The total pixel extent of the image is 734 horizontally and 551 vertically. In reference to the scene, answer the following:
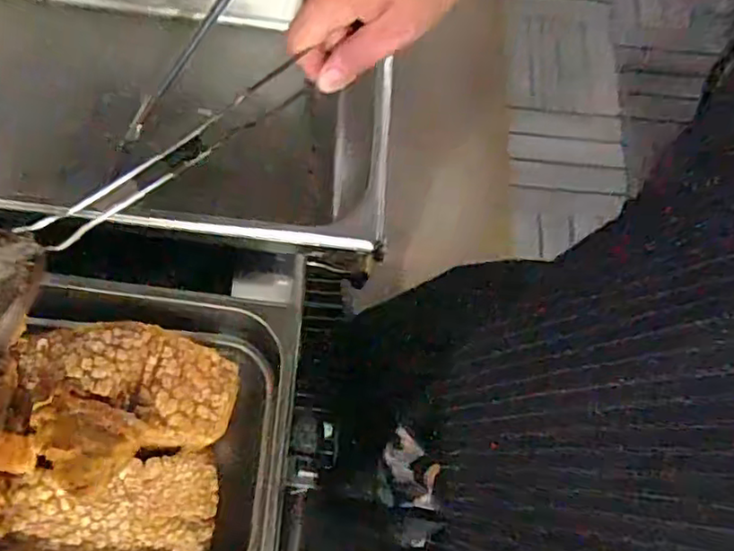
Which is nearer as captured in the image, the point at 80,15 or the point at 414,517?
the point at 414,517

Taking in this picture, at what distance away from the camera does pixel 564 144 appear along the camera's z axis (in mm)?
1831

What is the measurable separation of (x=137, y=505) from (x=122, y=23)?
0.523 metres

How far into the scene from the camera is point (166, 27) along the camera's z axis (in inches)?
27.62

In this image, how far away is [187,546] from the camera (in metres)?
0.485

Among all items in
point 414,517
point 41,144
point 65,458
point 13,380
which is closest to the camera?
point 65,458

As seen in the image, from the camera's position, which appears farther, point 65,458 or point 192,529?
point 192,529

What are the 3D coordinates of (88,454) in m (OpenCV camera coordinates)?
(-0.209, 0.135, 0.443)

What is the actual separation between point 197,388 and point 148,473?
0.262 feet

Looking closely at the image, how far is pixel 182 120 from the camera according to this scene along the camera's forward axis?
0.681 m

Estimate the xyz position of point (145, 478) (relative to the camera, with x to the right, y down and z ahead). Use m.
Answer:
(-0.180, 0.165, 0.485)

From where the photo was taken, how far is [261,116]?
2.348ft

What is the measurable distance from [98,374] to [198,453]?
0.352 ft

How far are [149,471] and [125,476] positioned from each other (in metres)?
0.020

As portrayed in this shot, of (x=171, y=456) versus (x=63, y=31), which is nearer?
(x=171, y=456)

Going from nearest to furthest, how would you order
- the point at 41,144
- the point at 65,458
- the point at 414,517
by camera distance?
1. the point at 65,458
2. the point at 414,517
3. the point at 41,144

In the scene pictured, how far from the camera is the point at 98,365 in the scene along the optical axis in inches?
19.18

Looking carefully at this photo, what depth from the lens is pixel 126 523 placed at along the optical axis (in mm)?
474

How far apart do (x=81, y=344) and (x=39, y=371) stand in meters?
0.043

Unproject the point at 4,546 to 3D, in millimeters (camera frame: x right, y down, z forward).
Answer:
(-294, 220, 464)

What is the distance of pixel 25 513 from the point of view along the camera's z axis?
463mm

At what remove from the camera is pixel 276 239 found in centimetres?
53.4

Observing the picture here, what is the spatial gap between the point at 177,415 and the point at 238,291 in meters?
0.211
